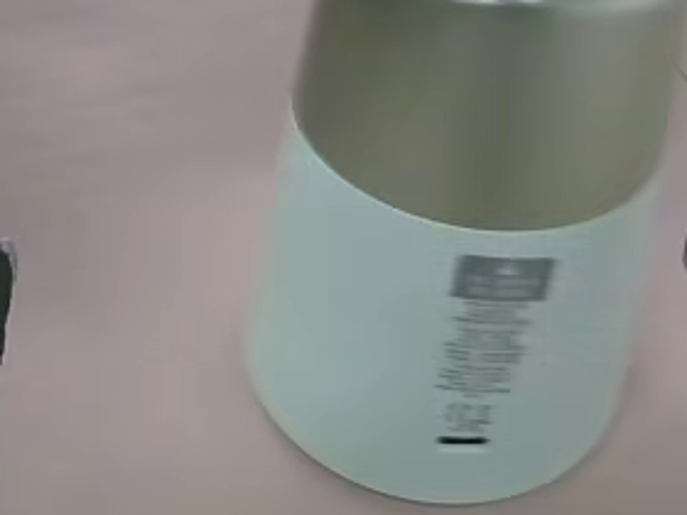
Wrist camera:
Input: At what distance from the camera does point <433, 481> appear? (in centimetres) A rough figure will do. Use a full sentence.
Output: The distance from the camera to point <433, 481> is 18 centimetres.
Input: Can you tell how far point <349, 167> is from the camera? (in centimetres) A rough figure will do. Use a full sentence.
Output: The range from the camera to point <349, 167> is 16 centimetres.
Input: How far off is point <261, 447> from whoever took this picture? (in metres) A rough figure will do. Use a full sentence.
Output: Point <261, 447> has a depth from the camera of 0.19 metres.
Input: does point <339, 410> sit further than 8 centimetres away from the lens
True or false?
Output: True
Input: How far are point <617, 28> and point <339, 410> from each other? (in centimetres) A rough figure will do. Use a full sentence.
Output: The real-world distance between point <617, 28> and point <339, 410> is approximately 8 centimetres.
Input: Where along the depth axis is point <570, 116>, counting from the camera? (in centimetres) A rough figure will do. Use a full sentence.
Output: In camera coordinates, point <570, 116> has a depth of 15 centimetres.
